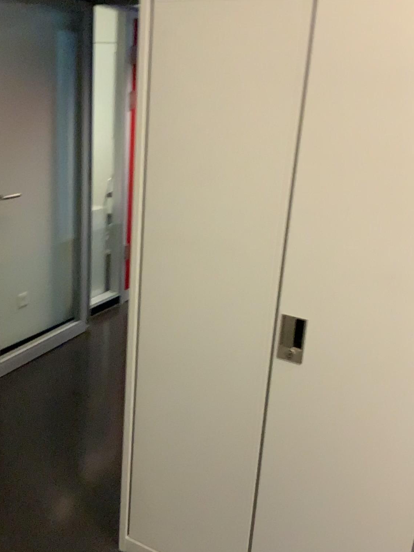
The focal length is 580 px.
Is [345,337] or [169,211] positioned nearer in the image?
[345,337]

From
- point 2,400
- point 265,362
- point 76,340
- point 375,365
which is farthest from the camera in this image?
point 76,340

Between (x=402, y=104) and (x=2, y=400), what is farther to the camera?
(x=2, y=400)

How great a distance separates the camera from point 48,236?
145 inches

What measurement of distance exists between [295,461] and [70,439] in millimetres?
1370

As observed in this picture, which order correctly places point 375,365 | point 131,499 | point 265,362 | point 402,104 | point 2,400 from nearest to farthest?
point 402,104
point 375,365
point 265,362
point 131,499
point 2,400

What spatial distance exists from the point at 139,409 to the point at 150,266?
50 centimetres

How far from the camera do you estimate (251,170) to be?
1.59 metres

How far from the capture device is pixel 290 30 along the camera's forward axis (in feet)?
4.76

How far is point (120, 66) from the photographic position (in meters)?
4.18

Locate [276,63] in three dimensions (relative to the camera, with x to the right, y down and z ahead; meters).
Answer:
(0.18, -0.54, 1.49)

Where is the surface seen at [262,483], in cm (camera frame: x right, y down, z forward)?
(17, 64, 180)

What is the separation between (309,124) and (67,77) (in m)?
2.48

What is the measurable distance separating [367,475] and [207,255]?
0.76 meters

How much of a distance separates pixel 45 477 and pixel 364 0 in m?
2.12

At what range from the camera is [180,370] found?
1852mm

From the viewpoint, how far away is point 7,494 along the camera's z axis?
2330mm

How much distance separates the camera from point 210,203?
1671mm

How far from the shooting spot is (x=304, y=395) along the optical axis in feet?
5.46

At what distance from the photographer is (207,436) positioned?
6.11 ft

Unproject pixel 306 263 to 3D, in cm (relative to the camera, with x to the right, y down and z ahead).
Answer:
(27, -3, 157)

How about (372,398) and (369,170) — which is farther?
(372,398)

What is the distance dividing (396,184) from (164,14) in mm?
788
